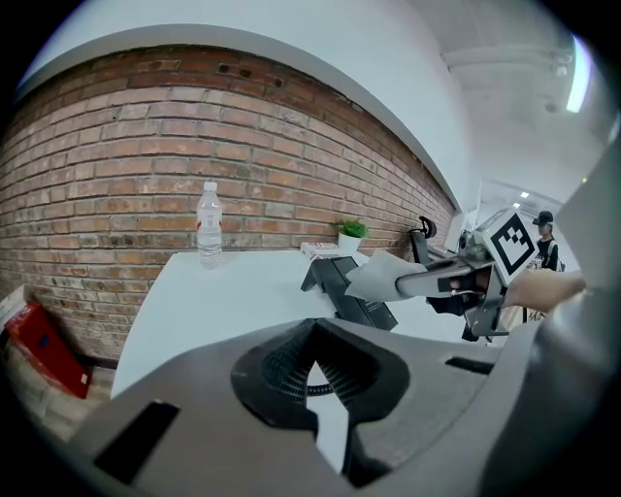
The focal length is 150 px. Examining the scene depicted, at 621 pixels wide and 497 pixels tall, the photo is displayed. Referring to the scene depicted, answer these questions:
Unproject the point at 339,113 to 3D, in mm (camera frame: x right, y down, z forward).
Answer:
(118, -571, 487)

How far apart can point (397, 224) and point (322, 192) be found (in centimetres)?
69.7

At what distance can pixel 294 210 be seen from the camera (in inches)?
22.00

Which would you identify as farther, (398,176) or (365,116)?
(398,176)

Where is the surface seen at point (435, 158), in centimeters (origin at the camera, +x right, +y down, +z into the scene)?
(84.9, -61.0, 73.3)

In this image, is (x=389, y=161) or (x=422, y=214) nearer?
(x=389, y=161)

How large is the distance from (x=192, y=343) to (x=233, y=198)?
1.371 ft

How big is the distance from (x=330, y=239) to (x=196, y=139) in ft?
2.133

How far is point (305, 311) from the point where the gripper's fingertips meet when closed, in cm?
20.4

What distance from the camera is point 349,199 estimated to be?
0.676 m

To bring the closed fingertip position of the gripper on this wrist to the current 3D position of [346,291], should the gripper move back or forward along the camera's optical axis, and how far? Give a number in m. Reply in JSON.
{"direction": "forward", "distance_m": 0.136}

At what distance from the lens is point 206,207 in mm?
300

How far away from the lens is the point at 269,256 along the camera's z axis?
1.681 feet

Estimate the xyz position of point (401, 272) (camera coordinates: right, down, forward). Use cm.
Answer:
(13.6, 3.8, 20.0)

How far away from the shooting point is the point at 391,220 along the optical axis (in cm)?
91.7

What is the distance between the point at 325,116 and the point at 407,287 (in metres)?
0.652

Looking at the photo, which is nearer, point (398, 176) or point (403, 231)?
point (398, 176)

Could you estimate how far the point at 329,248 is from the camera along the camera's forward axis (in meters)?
0.625

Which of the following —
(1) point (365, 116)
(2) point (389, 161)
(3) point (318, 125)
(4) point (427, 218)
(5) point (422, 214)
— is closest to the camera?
(3) point (318, 125)

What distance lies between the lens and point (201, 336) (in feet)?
0.592

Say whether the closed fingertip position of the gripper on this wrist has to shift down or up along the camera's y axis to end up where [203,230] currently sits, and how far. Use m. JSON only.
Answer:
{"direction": "up", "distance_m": 0.095}

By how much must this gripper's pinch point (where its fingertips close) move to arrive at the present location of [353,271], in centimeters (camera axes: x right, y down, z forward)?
(6.7, -1.1, 14.1)

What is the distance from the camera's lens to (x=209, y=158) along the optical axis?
1.161 ft

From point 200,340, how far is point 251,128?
568 millimetres

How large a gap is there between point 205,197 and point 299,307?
0.341 metres

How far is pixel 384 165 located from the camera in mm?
715

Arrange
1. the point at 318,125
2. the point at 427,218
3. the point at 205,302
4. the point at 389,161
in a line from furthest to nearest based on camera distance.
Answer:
the point at 427,218
the point at 389,161
the point at 318,125
the point at 205,302
